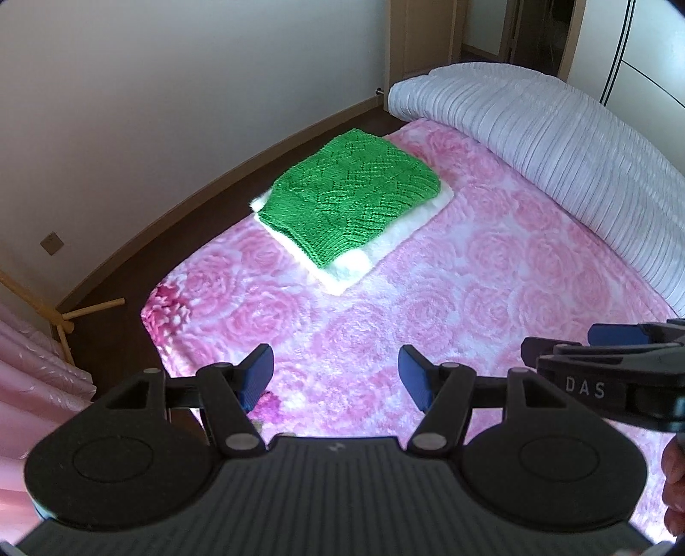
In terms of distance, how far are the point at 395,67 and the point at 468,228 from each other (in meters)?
1.410

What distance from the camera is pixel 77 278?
3.510 ft

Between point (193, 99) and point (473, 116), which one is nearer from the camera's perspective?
point (473, 116)

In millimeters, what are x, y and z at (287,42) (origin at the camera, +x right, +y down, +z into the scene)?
(-212, -1006, 1107)

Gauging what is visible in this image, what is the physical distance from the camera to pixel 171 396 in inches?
3.38

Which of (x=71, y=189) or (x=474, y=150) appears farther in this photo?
(x=71, y=189)

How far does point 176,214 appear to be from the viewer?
1303 millimetres

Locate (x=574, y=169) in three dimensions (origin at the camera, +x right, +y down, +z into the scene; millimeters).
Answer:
(543, -237, 549)

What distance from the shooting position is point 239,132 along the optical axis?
1284 mm

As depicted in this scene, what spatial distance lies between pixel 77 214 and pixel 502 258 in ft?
4.599

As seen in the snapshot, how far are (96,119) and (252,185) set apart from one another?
0.792 metres

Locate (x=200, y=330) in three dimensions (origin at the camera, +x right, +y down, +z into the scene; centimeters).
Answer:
(-21.4, 9.0, 46.5)

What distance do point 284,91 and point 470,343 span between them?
1341mm

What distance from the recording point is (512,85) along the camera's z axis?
0.673 m

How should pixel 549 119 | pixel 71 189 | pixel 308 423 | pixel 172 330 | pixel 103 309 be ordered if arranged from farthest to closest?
pixel 103 309, pixel 71 189, pixel 549 119, pixel 172 330, pixel 308 423

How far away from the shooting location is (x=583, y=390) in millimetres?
111

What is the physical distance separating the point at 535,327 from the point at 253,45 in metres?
1.349

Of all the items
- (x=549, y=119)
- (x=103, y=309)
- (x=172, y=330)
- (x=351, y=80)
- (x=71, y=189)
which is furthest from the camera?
(x=351, y=80)

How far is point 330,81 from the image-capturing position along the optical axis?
1.421 meters

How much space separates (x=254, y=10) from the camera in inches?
35.41

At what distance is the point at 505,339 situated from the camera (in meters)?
0.469

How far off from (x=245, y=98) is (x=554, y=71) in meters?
3.134
